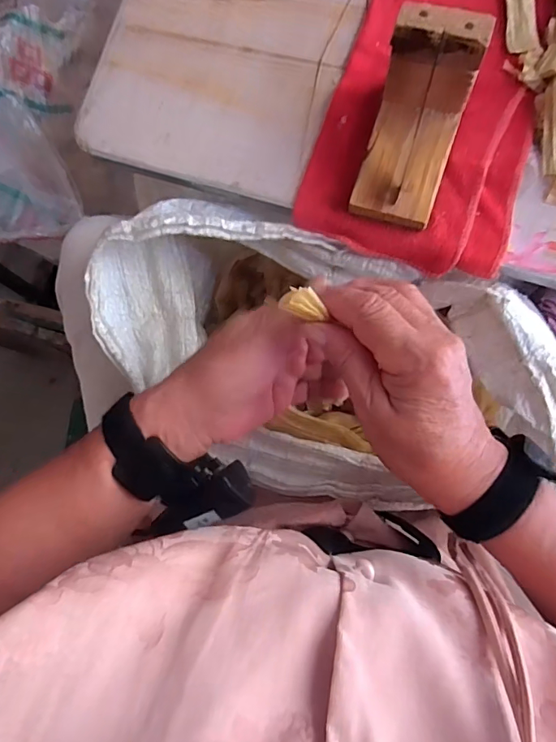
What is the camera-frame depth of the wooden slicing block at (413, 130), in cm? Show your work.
Opposite edges: (450, 7), (388, 223)
Actual size across the view ≈ 15.6 cm
Apparent size = √((450 - 388)² + (223 - 7)²) = 225 px
Focal length ≈ 470 px
Distance = focal length · actual size / apparent size = 470 · 15.6 / 225 = 32.6 cm
